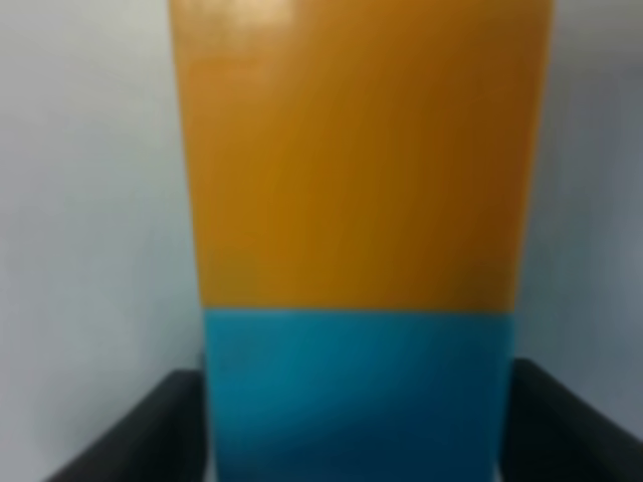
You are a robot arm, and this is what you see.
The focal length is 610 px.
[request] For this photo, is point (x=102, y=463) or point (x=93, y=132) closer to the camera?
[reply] Point (x=102, y=463).
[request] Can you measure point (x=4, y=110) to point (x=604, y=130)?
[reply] 4.1 inches.
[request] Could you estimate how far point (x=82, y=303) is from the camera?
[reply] 4.8 inches.
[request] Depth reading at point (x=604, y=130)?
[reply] 4.1 inches.
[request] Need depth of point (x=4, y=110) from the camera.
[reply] 4.2 inches.
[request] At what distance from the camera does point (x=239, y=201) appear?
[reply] 3.4 inches.
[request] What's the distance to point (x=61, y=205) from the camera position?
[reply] 4.5 inches.
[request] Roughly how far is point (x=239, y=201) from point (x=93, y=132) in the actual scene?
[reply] 1.5 inches.
